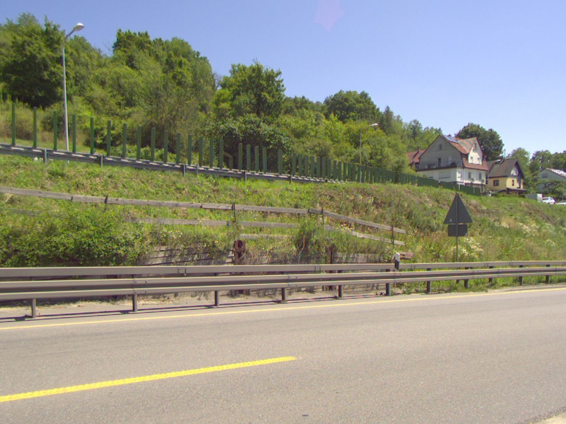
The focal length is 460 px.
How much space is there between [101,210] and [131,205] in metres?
3.40

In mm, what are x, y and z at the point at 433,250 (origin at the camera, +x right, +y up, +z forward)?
(6550, -1665, 21172)

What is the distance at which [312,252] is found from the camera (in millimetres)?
14837

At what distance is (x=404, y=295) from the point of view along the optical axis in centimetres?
1297

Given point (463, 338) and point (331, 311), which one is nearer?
point (463, 338)

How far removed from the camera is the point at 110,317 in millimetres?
8077

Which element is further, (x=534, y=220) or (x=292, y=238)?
(x=534, y=220)

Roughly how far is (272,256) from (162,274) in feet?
11.9

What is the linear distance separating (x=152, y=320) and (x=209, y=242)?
4515 millimetres

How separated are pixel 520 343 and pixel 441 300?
5030mm

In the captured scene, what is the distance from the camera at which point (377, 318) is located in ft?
29.7

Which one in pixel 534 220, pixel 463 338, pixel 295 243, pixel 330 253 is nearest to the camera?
pixel 463 338

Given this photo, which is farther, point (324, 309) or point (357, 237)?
point (357, 237)

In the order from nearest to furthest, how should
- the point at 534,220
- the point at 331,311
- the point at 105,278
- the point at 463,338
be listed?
the point at 463,338 → the point at 331,311 → the point at 105,278 → the point at 534,220

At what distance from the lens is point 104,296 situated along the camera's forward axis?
10.5 m

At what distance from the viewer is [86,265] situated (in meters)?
10.2

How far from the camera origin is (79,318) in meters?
7.99

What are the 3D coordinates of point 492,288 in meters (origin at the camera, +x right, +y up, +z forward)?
(6.78, -2.43, 15.93)

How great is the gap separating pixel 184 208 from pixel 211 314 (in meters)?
7.27

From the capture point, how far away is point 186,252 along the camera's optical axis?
39.1 feet

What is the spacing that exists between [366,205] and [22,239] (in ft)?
61.4

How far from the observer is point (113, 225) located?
10.7 m

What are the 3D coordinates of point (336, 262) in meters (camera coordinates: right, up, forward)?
(1.45, -1.36, 12.88)
